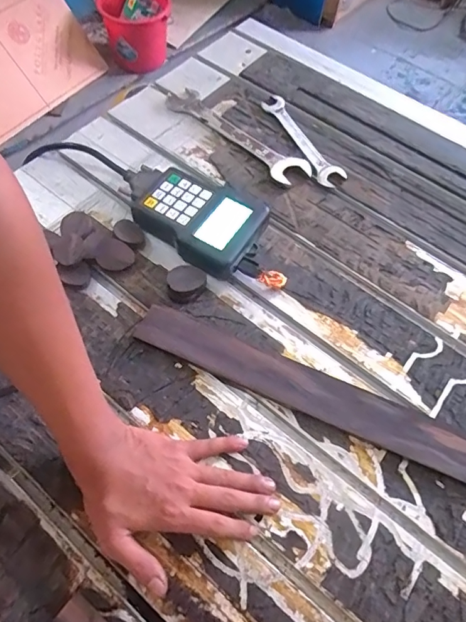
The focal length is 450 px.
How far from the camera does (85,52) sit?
5.713 feet

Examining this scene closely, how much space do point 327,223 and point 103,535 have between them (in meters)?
0.43

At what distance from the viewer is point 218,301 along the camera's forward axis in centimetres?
51.8

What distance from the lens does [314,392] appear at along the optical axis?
1.500 feet

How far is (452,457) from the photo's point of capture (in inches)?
17.01

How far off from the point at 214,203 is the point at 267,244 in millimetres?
83

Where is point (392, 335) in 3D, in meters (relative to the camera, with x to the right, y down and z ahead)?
(0.181, 0.027, 0.506)

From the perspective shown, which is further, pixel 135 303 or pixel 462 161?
pixel 462 161

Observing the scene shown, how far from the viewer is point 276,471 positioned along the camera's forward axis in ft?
1.41

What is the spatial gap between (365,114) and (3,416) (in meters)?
0.64

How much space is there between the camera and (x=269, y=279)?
52.2 centimetres

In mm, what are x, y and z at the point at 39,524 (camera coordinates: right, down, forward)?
(-174, 192, 401)

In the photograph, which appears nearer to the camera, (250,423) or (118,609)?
(118,609)

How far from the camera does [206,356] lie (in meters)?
0.47

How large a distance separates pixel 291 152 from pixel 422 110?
23.8 cm

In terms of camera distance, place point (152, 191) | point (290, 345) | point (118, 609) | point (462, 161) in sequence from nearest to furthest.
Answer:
point (118, 609) < point (290, 345) < point (152, 191) < point (462, 161)

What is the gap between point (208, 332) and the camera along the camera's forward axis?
488mm

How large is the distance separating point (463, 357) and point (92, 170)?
522mm

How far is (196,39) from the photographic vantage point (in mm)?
1985

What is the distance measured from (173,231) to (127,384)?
185 mm

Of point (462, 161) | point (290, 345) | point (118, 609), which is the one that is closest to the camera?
point (118, 609)

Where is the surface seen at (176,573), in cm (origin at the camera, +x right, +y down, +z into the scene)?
(-4.9, 22.8, 38.7)

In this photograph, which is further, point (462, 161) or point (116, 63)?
point (116, 63)
